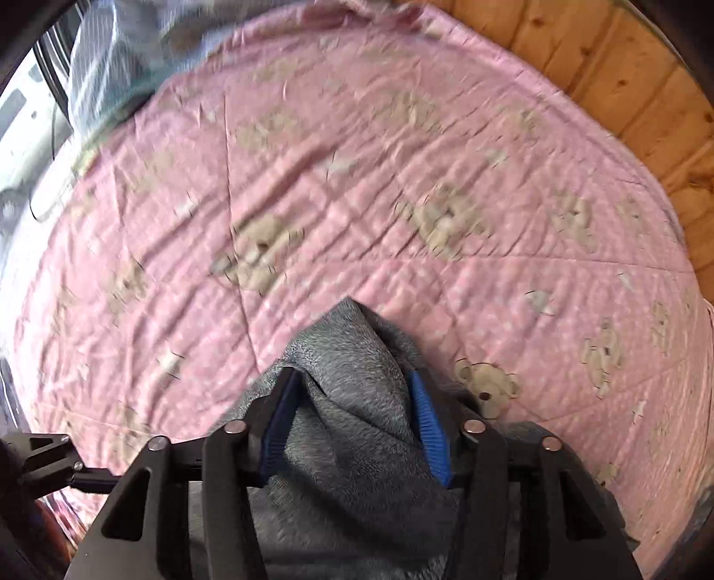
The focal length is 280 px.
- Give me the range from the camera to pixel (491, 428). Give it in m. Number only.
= 0.069
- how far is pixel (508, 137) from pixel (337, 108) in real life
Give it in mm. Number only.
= 181
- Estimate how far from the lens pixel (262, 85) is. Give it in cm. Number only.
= 24.3
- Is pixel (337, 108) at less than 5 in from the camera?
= No
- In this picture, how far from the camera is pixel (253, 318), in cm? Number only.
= 18.0
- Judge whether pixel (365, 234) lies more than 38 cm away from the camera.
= No
